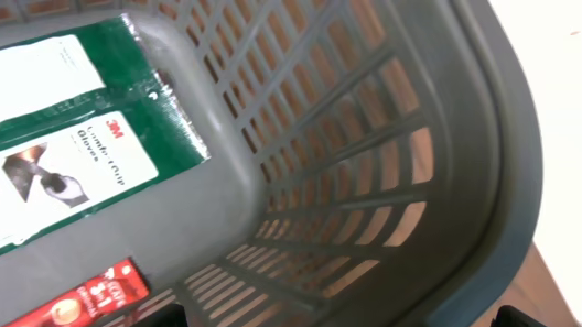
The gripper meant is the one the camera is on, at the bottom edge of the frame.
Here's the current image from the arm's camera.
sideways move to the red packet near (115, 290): 17 centimetres to the left
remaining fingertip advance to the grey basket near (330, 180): 17 centimetres
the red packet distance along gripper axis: 14 centimetres
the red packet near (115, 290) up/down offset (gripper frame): 11 centimetres down
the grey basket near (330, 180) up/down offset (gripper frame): 3 centimetres down
